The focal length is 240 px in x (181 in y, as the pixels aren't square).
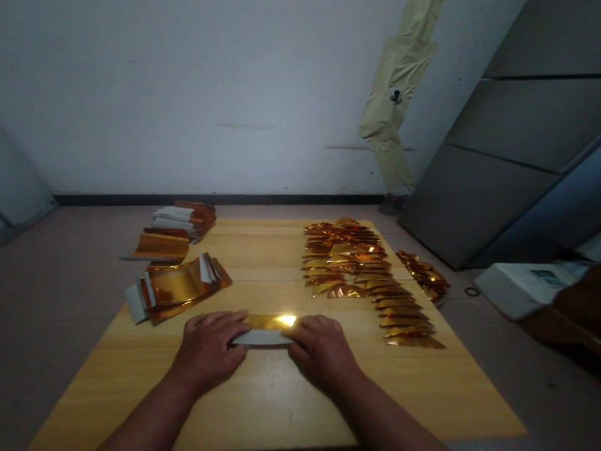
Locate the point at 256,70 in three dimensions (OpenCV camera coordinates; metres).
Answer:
(-0.226, -1.070, 1.176)

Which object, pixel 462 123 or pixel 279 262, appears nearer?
pixel 279 262

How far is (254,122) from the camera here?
1372 millimetres

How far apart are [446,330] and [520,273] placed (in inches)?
39.45

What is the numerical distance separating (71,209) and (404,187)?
267.8 cm

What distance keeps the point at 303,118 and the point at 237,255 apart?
1264 millimetres

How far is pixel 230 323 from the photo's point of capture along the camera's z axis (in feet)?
1.24

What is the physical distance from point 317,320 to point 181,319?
24.1 cm

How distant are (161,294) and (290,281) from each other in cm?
24.6

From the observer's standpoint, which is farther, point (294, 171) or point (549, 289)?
point (294, 171)

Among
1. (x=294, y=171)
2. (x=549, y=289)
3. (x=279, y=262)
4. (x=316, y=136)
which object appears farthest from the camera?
(x=294, y=171)

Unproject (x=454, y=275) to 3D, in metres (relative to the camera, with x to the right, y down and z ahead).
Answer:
(0.833, 0.363, 1.357)

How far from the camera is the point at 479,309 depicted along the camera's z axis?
3.801 ft

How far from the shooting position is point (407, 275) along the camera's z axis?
1.846ft

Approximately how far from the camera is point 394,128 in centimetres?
151.0

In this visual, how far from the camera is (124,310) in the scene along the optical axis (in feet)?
1.38

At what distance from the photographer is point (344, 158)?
63.26 inches

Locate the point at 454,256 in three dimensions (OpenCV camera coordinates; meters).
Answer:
(0.816, 0.216, 1.319)

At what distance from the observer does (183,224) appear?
55.3 cm

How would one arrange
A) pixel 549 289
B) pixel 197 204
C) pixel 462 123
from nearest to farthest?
pixel 197 204
pixel 549 289
pixel 462 123

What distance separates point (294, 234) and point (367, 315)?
12.61 inches

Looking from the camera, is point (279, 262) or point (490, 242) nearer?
point (279, 262)

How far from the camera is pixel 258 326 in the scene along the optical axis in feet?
1.36
